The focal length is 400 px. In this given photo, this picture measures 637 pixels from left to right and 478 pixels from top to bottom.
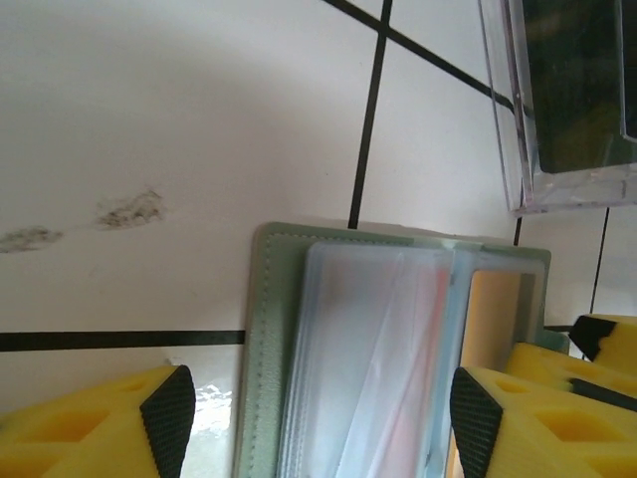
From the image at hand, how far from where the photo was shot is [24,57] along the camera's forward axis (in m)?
0.08

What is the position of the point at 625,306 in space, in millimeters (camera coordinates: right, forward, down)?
(217, 274, 46)

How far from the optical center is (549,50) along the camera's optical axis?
152 millimetres

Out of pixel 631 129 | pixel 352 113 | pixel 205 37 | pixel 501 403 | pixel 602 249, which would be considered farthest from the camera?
pixel 602 249

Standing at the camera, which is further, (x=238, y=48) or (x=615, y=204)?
(x=615, y=204)

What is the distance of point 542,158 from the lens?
0.17 m

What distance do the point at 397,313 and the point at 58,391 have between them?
101 mm

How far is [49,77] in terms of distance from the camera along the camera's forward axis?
0.08 metres

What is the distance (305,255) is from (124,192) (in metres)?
0.05

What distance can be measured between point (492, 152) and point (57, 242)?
0.519ft

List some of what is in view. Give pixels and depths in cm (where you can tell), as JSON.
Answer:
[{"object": "clear plastic box", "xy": [566, 99]}, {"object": "reddish card", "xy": [428, 338], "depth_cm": 15.0}]

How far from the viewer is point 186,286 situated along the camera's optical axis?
0.10 meters

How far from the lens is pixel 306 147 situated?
0.375 ft

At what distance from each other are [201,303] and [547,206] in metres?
0.15

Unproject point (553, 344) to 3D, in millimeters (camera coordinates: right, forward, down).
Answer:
(125, 206, 54)

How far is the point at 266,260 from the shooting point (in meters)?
0.11

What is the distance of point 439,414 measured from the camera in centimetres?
15.7

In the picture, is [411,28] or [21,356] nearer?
[21,356]
